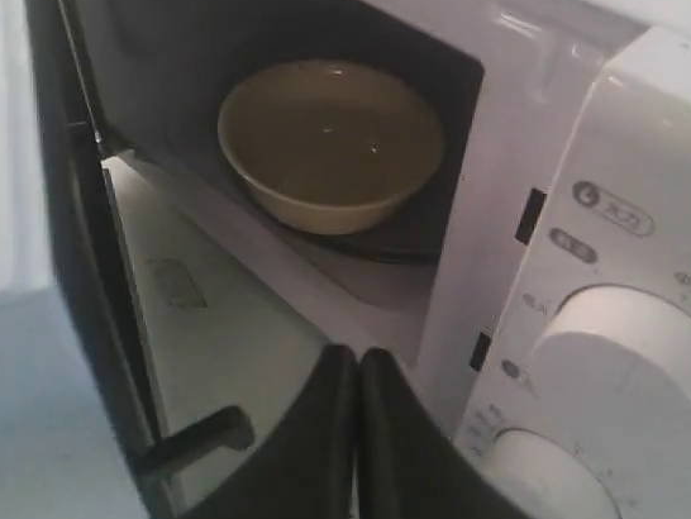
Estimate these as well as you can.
Depth check: is the surface at <171, 124> in front of the surface at <620, 336> from the camera's point of view? Yes or no? No
Tell me the distance between the cream bowl near <330, 141> and the surface at <620, 336>. A rough figure will do. 298 millimetres
How far off is the surface at <86, 47> from the surface at <322, 294>? A rough figure will do. 212 millimetres
Depth of the cream bowl near <330, 141> from the viewer? A rough figure will do. 413 millimetres
I want to know how far the surface at <199, 347> is from the camera. A rough figure will do. 367 millimetres
Roughly how far is the surface at <171, 124> from the surface at <199, 347> in the actual scene? A rough figure will do. 163 millimetres
i need the depth for the surface at <86, 47>
A rough figure will do. 385 millimetres
